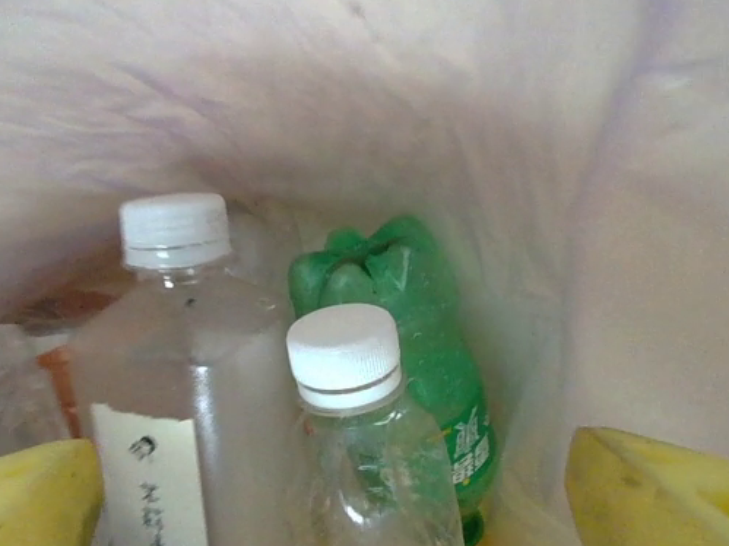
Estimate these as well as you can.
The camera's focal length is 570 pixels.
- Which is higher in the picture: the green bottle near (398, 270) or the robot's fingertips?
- the green bottle near (398, 270)
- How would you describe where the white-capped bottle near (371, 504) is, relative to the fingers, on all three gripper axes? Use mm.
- 13 mm right, then 75 mm down, then 55 mm forward
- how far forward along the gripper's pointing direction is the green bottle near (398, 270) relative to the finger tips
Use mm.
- 109 mm
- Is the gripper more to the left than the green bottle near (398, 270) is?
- yes
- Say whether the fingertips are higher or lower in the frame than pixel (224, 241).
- lower
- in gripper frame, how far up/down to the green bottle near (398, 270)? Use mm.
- 22 mm down
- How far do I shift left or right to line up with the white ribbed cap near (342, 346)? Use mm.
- 4 mm right
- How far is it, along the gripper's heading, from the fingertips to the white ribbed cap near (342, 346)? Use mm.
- 59 mm
